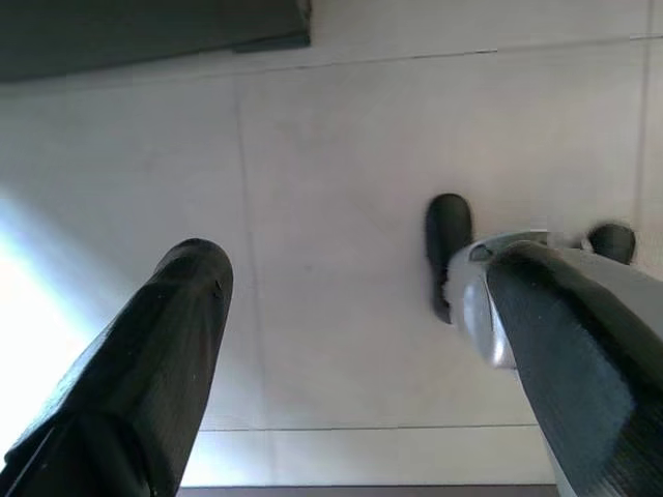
Of the two, point x=596, y=205 and point x=589, y=384, which one is farther back?
That's point x=596, y=205.
Where along the depth axis is point x=541, y=207, counting from the camera?
Close to 62.3 centimetres.
distance from camera to point x=244, y=341?
That's 70.2 centimetres.
Checking: how far is point x=479, y=123 from my camera right now?
Roughly 60.9 centimetres from the viewpoint.
Checking: how far is point x=559, y=101 from my camera right now?
Roughly 60.0 centimetres from the viewpoint.
What distance separates point x=559, y=101 from point x=596, y=205?
Best guess: 16.0 centimetres.
depth from camera for point x=447, y=208
Somewhere near 61.0 centimetres.
